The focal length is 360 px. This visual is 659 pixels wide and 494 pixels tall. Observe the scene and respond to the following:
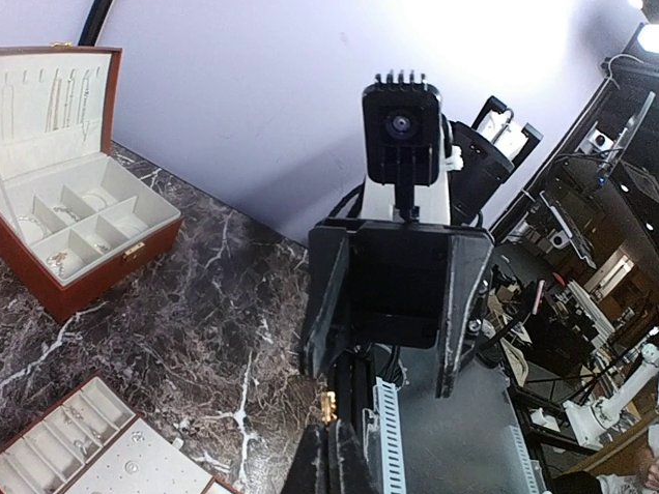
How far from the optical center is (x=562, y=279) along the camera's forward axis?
16.504 ft

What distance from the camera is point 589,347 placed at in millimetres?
3163

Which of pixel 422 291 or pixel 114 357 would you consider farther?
pixel 114 357

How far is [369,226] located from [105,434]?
0.285m

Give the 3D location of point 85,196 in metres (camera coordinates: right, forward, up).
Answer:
(-0.375, 0.455, 0.079)

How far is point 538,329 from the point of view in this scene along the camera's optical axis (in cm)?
314.5

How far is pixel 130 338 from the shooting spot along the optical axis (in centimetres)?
35.2

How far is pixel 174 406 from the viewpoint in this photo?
0.324m

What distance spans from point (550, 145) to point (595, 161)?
0.369ft

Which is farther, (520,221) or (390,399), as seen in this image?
(520,221)

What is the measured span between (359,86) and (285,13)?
20.3 centimetres

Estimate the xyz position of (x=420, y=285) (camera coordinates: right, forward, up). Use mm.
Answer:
(50, 190, -21)

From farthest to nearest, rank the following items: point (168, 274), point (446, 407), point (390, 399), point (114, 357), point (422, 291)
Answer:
point (446, 407), point (390, 399), point (168, 274), point (114, 357), point (422, 291)

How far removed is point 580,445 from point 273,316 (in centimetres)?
88.5

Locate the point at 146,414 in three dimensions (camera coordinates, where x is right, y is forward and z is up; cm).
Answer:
(-18.3, 29.7, -16.9)

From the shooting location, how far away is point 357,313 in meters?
0.200

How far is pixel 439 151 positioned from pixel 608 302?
6.532 metres

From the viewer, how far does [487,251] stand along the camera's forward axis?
6.22 inches

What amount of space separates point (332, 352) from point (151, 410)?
25.9cm

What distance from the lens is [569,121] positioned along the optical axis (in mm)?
629

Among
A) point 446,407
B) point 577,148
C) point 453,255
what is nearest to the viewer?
point 453,255

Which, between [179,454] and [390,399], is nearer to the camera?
[179,454]

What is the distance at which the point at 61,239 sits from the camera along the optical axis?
13.85 inches
